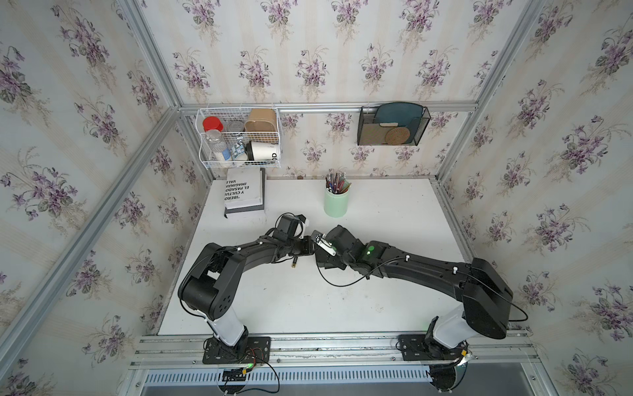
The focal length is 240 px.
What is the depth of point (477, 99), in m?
0.956
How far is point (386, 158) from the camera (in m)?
1.202
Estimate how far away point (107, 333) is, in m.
0.659
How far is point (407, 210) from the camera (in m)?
1.095
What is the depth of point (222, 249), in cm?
52.0
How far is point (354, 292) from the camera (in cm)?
86.7
